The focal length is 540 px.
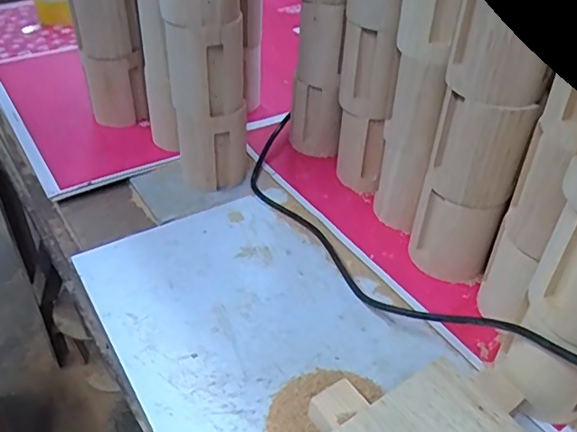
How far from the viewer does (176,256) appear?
57.1 centimetres

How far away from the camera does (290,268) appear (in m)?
0.559

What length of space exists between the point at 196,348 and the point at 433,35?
1.134 feet

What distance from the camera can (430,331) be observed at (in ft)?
1.662

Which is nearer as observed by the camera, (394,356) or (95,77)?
(394,356)

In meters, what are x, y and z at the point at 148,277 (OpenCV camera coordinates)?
(-0.140, 0.062, 0.544)

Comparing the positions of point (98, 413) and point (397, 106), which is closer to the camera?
point (397, 106)

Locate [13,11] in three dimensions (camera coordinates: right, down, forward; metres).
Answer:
(-0.640, -0.476, 1.260)

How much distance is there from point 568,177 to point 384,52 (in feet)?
0.868

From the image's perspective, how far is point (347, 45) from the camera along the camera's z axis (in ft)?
1.961

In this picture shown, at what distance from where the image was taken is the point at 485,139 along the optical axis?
44.5 centimetres

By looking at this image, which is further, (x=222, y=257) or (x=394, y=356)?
(x=222, y=257)

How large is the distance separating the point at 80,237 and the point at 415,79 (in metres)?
0.393

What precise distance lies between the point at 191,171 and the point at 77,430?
30.30 inches

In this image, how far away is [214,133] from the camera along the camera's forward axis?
2.004 ft

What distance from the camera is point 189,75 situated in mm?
600

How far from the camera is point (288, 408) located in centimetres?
43.3

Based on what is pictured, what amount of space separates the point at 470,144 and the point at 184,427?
0.327m

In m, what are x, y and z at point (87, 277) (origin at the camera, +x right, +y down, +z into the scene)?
(-0.203, 0.062, 0.547)

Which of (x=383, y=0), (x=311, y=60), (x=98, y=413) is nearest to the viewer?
(x=383, y=0)

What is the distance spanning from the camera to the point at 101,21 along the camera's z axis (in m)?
0.703

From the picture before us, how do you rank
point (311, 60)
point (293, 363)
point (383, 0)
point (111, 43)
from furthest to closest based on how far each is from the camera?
point (111, 43), point (311, 60), point (383, 0), point (293, 363)

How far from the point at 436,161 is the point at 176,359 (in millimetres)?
294
